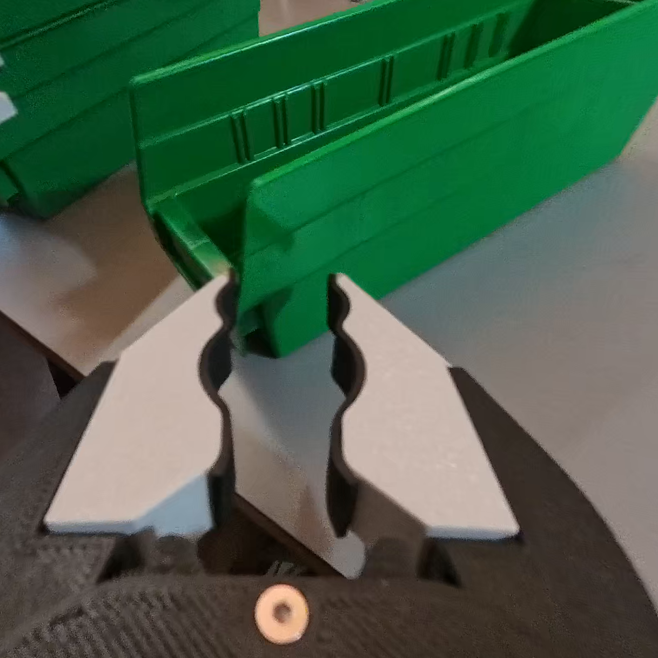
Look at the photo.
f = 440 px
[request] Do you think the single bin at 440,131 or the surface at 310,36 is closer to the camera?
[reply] single bin at 440,131
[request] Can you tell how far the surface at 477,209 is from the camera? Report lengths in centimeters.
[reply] 22.2
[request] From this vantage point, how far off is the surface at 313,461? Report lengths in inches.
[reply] 6.9
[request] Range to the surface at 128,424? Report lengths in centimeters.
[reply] 7.6
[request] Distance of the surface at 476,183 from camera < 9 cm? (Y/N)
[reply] N
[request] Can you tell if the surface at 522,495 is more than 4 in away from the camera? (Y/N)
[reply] N
